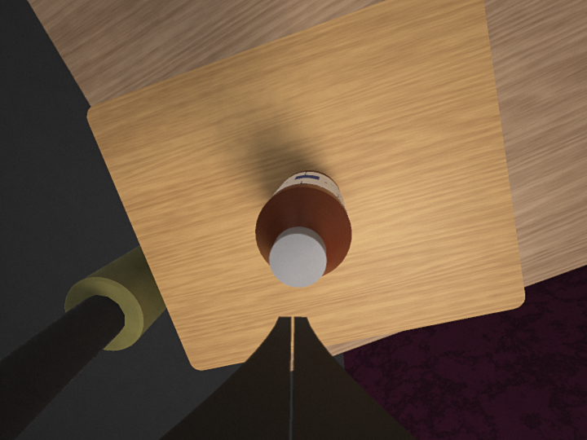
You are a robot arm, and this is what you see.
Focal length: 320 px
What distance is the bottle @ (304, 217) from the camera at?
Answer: 18.4 centimeters
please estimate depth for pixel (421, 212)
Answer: 30.5 centimeters
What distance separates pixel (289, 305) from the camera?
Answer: 34.3 centimeters
